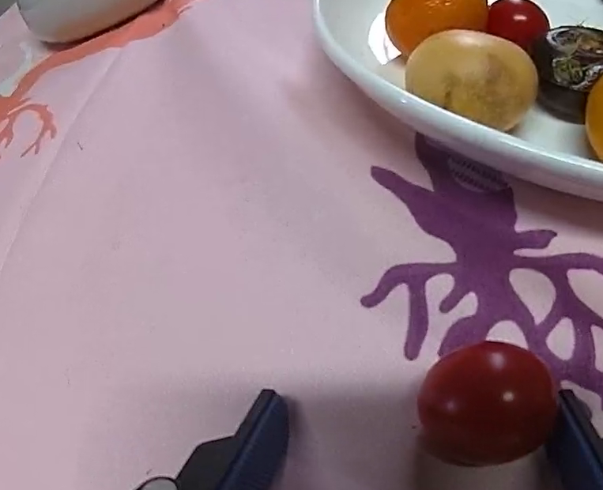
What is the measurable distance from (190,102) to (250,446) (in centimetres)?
16.2

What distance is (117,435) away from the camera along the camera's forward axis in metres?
0.128

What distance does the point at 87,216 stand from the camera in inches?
7.14

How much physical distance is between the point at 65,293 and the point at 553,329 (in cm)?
16.0

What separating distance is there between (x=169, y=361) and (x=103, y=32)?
0.883 feet

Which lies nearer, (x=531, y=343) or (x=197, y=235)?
(x=531, y=343)

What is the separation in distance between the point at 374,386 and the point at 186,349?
0.057m

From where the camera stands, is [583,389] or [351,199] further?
[351,199]

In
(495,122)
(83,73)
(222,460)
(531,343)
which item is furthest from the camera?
(83,73)

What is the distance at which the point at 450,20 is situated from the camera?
0.556 feet

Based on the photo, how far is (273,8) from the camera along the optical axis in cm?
26.1

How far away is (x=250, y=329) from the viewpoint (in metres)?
0.139

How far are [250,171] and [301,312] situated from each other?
0.062 m

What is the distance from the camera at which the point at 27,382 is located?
143mm

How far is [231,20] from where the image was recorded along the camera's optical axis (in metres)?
0.257

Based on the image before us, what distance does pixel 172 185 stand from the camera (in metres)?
0.181

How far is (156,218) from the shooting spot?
173 mm

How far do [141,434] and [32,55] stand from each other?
31.6 centimetres

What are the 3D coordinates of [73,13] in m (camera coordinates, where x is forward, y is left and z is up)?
(0.283, 0.166, 0.157)

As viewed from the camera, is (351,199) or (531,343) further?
(351,199)

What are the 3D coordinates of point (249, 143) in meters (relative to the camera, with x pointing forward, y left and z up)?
(0.185, 0.021, 0.039)

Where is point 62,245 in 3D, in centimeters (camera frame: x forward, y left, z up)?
(17.5, 9.5, 0.1)

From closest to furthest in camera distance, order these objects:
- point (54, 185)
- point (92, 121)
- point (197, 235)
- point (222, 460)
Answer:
point (222, 460) → point (197, 235) → point (54, 185) → point (92, 121)
